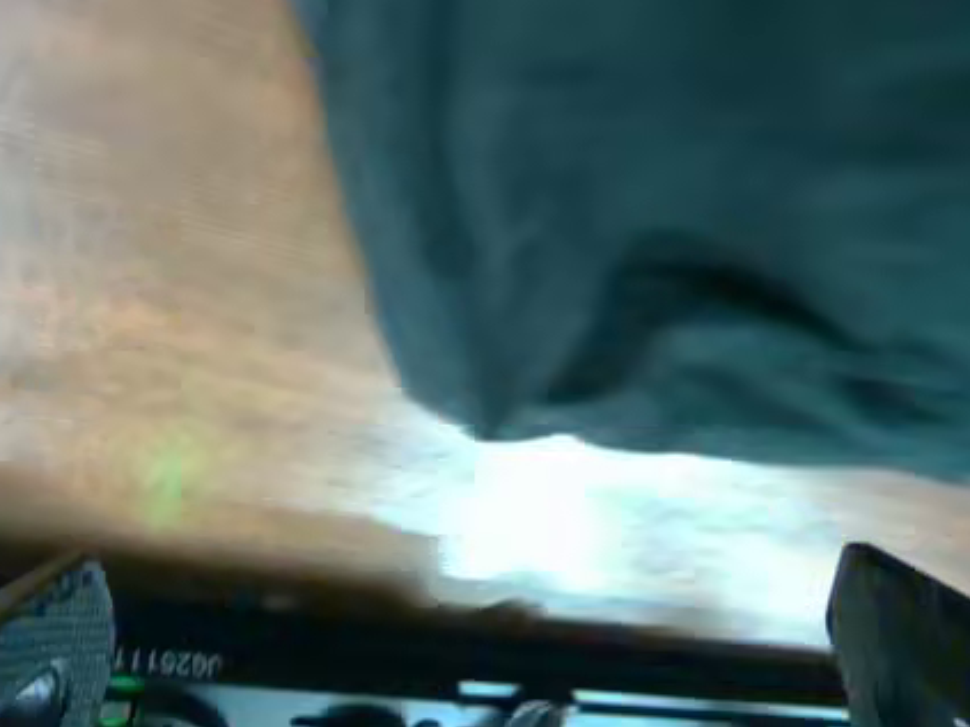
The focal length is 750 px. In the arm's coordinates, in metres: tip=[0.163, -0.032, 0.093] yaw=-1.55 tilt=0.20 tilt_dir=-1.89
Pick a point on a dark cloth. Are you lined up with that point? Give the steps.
Dark cloth: at (773, 159)
Where the gripper would land: (396, 251)
Error right in the picture ≈ 0.099 m
Error up in the picture ≈ 0.018 m
Picture right, in the arm's axes = (cos(yaw), sin(yaw)) = (cos(-1.55), sin(-1.55)) = (0.021, -1.000)
Picture up, in the arm's axes = (-sin(yaw), cos(yaw)) = (1.000, 0.021)
Move = error right × picture right + error up × picture up = 0.099 × (0.021, -1.000) + 0.018 × (1.000, 0.021) = (0.020, -0.099) m
Target = tip + move = (0.163, -0.032) + (0.020, -0.099) = (0.183, -0.131) m
Length of the move = √(0.020² + (-0.099)²) = 0.101 m
Lined up (within 0.02 m)? 0.101 ≥ 0.02, so no
